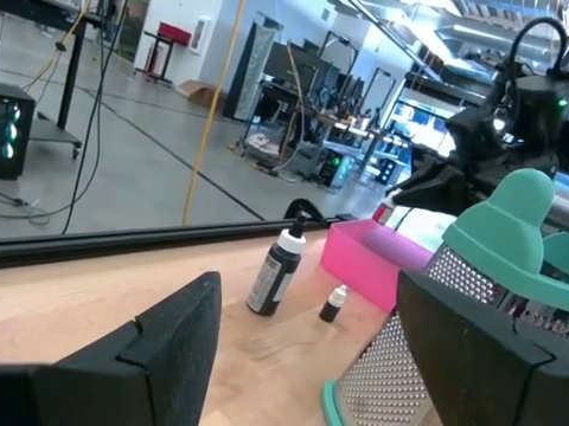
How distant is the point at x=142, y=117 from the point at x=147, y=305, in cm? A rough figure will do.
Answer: Straight line: 454 centimetres.
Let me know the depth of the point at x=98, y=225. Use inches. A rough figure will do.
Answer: 79 inches from the camera.
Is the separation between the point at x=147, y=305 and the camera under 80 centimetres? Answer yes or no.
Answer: Yes
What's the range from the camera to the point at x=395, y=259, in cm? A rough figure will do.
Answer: Depth: 71 centimetres.
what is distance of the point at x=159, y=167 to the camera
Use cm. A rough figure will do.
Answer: That's 323 centimetres.
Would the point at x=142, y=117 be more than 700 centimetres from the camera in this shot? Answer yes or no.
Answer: No
